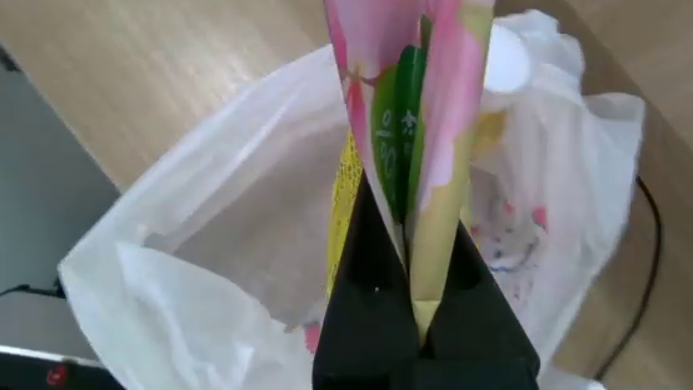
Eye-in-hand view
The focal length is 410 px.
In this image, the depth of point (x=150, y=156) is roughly 12.5 inches.
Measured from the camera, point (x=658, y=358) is 15.1 inches away.
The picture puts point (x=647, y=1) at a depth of 15.5 inches.
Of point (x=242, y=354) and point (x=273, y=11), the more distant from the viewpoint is point (x=273, y=11).
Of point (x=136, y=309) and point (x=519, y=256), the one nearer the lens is point (x=136, y=309).
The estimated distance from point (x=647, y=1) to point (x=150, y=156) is 19.2 inches.
